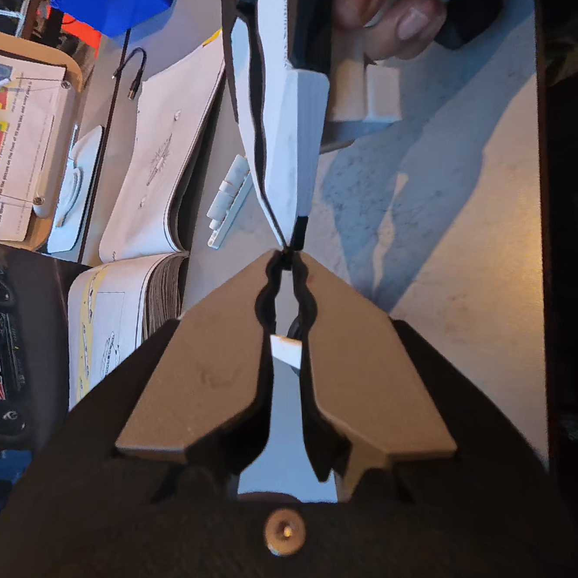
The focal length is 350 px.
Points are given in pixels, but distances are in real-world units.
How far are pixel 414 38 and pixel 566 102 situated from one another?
16.9cm

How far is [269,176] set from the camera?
0.447 feet

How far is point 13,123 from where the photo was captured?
497 millimetres

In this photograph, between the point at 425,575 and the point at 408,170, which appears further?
the point at 408,170

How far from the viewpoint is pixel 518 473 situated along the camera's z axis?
61 mm

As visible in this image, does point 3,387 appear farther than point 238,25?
Yes

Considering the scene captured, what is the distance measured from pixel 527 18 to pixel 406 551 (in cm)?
23.7

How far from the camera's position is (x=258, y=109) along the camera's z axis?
0.492 feet

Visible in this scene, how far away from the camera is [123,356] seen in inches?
12.50

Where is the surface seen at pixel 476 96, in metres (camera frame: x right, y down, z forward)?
(0.098, -0.101, 0.185)

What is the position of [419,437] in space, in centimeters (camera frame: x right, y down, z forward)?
(2.4, 2.8, 6.7)

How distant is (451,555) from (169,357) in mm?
65

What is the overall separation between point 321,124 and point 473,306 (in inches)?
4.28

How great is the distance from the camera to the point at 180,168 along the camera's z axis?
1.136ft

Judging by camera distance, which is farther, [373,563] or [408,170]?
[408,170]

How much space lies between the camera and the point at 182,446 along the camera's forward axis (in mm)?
65

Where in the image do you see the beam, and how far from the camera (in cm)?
[286, 351], 19.9 cm

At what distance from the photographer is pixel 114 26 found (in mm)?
626
